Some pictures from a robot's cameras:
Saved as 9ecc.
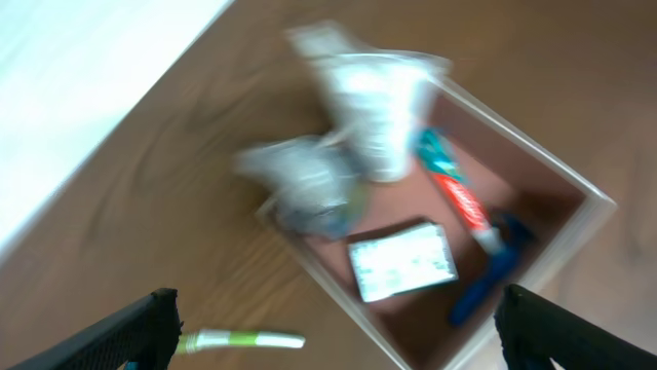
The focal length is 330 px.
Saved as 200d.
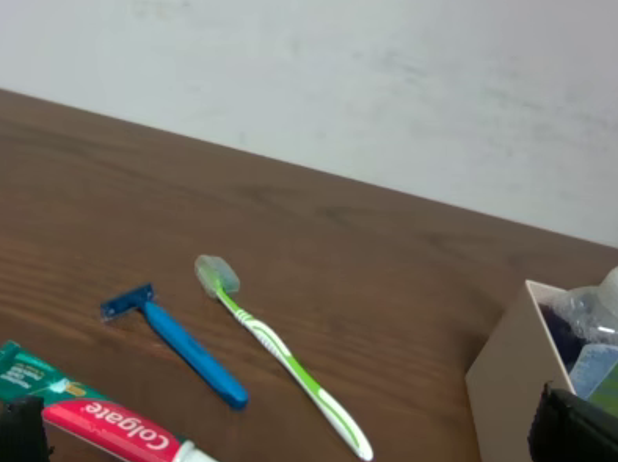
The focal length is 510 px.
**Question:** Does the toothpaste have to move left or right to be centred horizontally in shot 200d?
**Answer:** right

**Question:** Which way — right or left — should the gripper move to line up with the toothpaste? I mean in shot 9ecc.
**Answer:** right

